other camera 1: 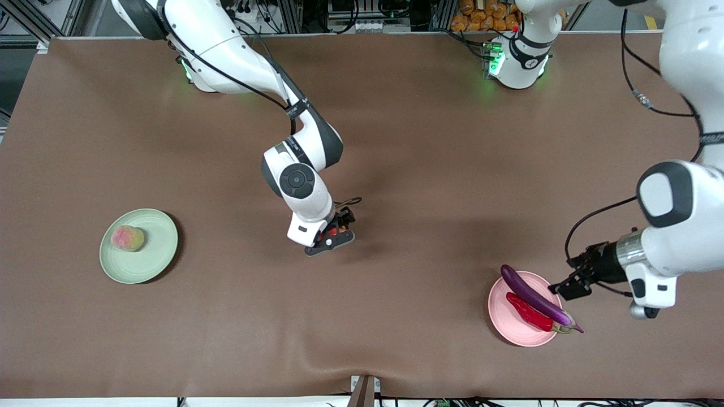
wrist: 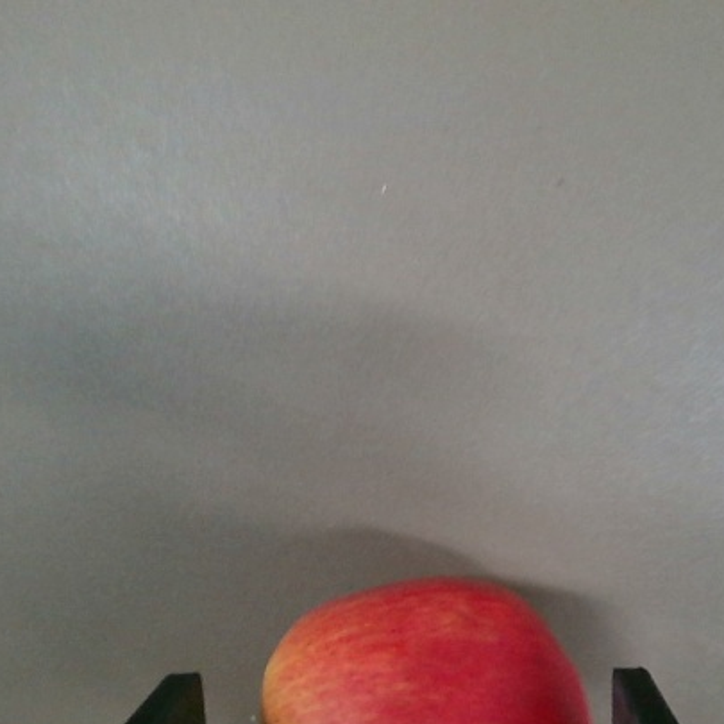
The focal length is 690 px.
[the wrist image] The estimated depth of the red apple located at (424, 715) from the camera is 13 centimetres.
